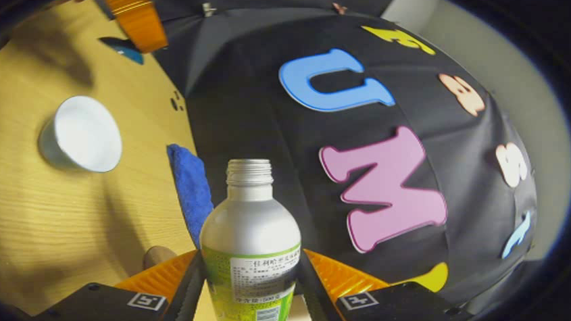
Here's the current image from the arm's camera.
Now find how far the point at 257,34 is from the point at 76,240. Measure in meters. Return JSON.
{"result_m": 0.714}
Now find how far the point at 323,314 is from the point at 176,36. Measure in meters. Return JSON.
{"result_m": 0.760}
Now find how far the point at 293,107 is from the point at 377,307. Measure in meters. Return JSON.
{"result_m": 0.533}
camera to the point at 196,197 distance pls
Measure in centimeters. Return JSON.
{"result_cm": 37.9}
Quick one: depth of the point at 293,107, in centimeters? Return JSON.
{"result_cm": 54.8}
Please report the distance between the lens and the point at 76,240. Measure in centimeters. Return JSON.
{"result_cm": 9.5}
